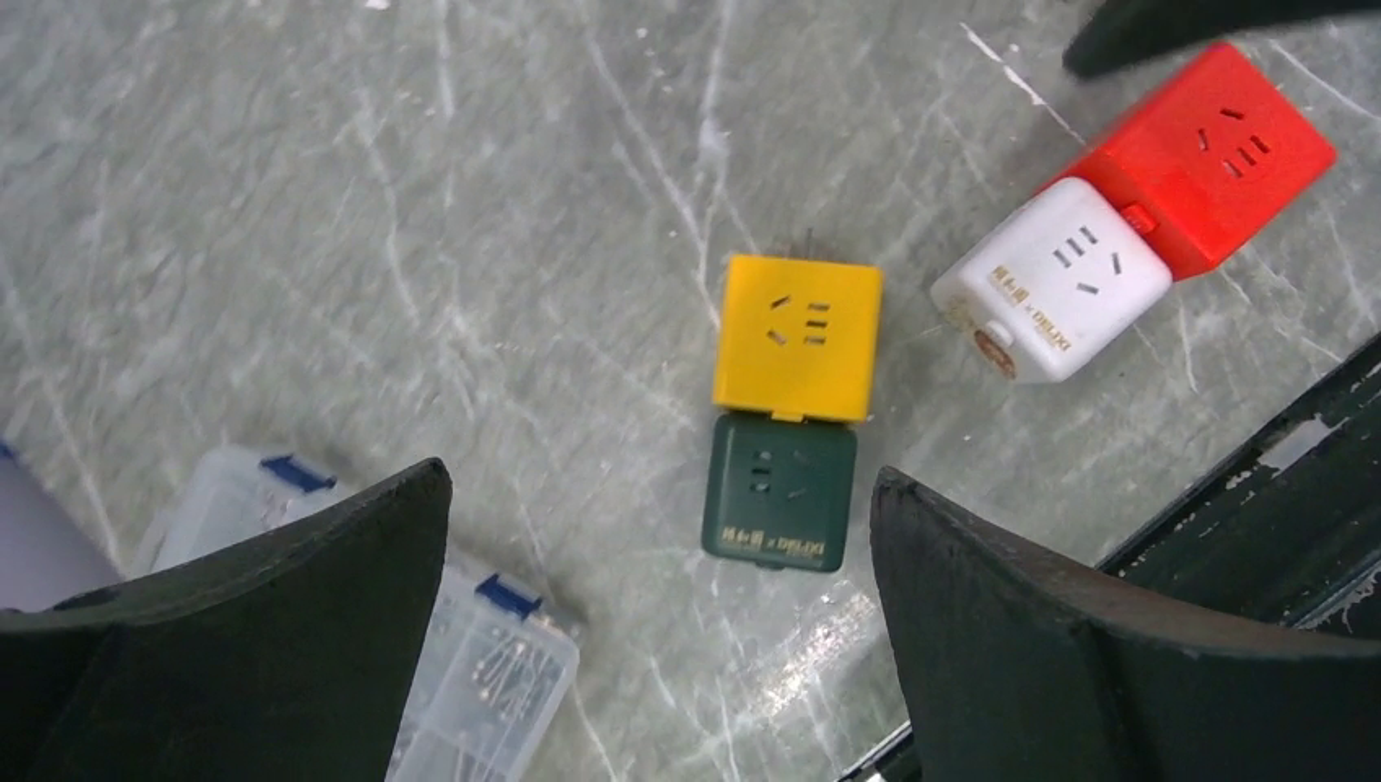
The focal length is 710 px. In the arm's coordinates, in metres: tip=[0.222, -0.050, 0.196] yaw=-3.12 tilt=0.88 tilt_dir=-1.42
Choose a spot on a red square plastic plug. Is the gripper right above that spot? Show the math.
Red square plastic plug: pixel (1210, 155)
Spot straight below the gripper: (723, 434)
Offset right in the image ≈ 0.169 m
Offset up in the image ≈ 0.100 m
Image right, in the arm's axes = (cos(yaw), sin(yaw)) = (cos(-3.12), sin(-3.12)) = (-1.000, -0.022)
Image up, in the arm's axes = (-sin(yaw), cos(yaw)) = (0.022, -1.000)
Move = offset right × image right + offset up × image up = 0.169 × (-1.000, -0.022) + 0.100 × (0.022, -1.000) = (-0.167, -0.104) m
New position = tip + move = (0.222, -0.050) + (-0.167, -0.104) = (0.055, -0.154) m
Length of the move = √((-0.167)² + (-0.104)²) = 0.197 m
Lined up (within 0.02 m)? 0.197 ≥ 0.02, so no
